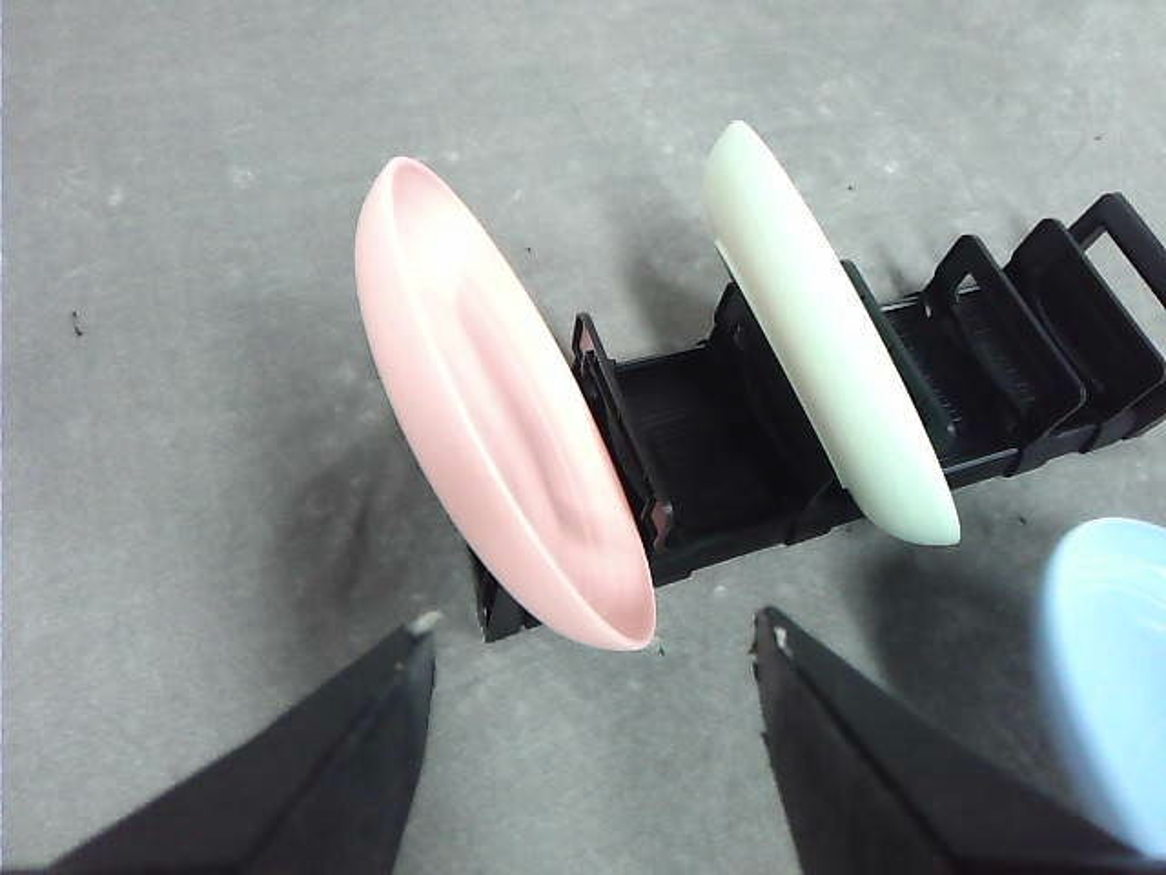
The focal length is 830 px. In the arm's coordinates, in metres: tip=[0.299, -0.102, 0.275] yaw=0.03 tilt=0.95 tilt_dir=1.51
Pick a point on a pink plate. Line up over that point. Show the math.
Pink plate: pixel (503, 411)
Going straight down, the gripper lands at: (521, 863)
Offset right in the image ≈ -0.020 m
Offset up in the image ≈ 0.171 m
Image right, in the arm's axes = (cos(yaw), sin(yaw)) = (cos(0.03), sin(0.03)) = (1.000, 0.030)
Image up, in the arm's axes = (-sin(yaw), cos(yaw)) = (-0.030, 1.000)
Move = offset right × image right + offset up × image up = -0.020 × (1.000, 0.030) + 0.171 × (-0.030, 1.000) = (-0.025, 0.170) m
New position = tip + move = (0.299, -0.102) + (-0.025, 0.170) = (0.274, 0.068) m
Length of the move = √((-0.025)² + 0.170²) = 0.172 m
Lined up before moving (within 0.02 m)? 0.172 ≥ 0.02, so no
